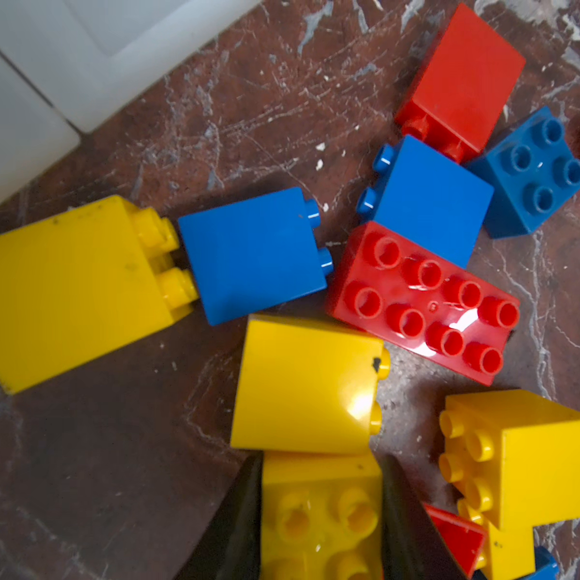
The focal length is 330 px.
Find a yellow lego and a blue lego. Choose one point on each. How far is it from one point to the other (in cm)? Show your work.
Yellow lego: at (68, 286), depth ≈ 7.6 cm
Blue lego: at (258, 264), depth ≈ 10.1 cm
Gap in the image plane ≈ 4.0 cm
Depth gap = 10.1 − 7.6 = 2.5 cm
Straight-line distance = √(gap in the image plane² + depth gap²) = √(4.0² + 2.5²) = 4.7 cm
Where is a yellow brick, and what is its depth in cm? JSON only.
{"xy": [323, 492], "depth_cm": 8.2}
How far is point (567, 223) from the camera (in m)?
0.146
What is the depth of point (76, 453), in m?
0.105
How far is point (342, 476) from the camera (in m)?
0.084
